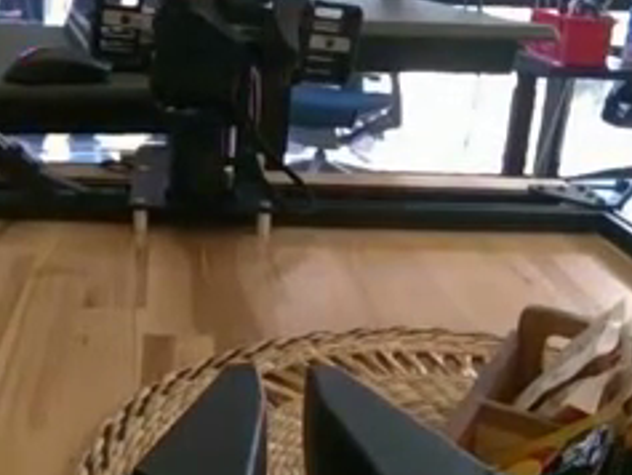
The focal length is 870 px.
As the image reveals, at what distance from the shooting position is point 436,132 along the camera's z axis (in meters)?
3.295

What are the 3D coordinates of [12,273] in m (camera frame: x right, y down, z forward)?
(-0.222, 0.026, 0.612)

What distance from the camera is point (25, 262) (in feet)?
2.088

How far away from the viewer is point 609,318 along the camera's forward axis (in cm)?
40.8

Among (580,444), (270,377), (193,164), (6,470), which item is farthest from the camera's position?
(193,164)

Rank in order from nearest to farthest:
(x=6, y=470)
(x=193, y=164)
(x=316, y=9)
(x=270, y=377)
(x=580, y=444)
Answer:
1. (x=580, y=444)
2. (x=6, y=470)
3. (x=270, y=377)
4. (x=316, y=9)
5. (x=193, y=164)

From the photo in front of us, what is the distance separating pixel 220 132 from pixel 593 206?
0.351 meters

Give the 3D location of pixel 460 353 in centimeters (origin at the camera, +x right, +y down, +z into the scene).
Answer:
(8.6, 7.1, 54.6)

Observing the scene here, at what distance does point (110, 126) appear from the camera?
949mm

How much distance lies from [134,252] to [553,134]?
2.994 metres

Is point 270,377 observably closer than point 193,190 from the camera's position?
Yes

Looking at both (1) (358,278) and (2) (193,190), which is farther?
(2) (193,190)

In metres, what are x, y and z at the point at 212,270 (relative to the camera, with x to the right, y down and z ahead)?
(-0.080, 0.025, 0.651)

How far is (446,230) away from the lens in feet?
2.597

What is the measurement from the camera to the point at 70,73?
0.962 metres

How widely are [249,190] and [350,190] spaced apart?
11.3 cm

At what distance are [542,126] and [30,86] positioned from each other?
2.790 m

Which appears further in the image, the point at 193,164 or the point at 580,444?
the point at 193,164

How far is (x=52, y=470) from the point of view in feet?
1.287

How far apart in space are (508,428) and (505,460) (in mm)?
19

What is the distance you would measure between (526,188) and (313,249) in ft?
0.881

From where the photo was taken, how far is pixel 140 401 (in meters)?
0.453

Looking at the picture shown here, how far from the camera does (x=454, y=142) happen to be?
3315mm
